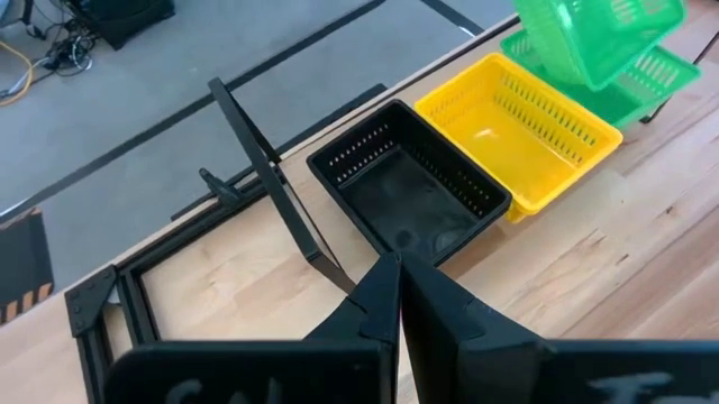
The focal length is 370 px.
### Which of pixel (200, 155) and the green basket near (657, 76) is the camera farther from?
pixel (200, 155)

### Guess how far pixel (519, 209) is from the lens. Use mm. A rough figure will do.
306

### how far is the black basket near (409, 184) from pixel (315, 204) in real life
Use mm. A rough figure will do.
115

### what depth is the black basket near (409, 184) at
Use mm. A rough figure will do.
399

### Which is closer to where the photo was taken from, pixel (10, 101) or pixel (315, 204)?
pixel (315, 204)

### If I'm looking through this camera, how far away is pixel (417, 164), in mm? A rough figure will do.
399

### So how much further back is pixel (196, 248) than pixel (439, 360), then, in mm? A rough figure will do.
386

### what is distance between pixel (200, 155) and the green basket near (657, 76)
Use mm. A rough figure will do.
1692

